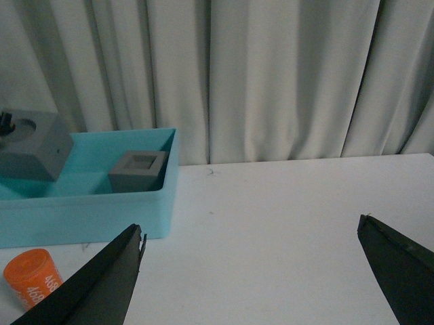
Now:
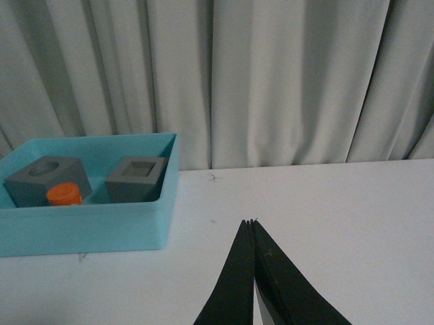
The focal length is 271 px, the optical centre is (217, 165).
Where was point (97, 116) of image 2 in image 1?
[98, 112]
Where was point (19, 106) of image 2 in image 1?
[22, 103]
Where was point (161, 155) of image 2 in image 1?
[161, 149]
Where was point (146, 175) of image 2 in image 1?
[148, 168]
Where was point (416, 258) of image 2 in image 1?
hidden
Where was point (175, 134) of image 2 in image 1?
[174, 129]
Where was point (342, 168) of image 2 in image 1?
[337, 163]
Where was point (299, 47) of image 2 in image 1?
[294, 44]
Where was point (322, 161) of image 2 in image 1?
[317, 156]
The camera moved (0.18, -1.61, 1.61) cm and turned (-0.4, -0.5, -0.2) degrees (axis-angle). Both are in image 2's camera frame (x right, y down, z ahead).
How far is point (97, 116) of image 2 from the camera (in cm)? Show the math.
Match in image 1: (98, 112)
Lens distortion: small
Without the rotation = (98, 112) rotated by (0.4, 0.5, 0.2) degrees = (101, 110)
Shift in y = 110 - 116 = -6 px, too small to triangulate
Depth by eye ≈ 54.8 cm
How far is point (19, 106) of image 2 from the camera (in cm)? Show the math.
Match in image 1: (22, 103)
Lens distortion: small
Without the rotation = (22, 103) rotated by (0.4, 0.5, 0.2) degrees = (25, 101)
Shift in x = 25 - 19 = 6 px, too small to triangulate
Depth by eye ≈ 52.9 cm
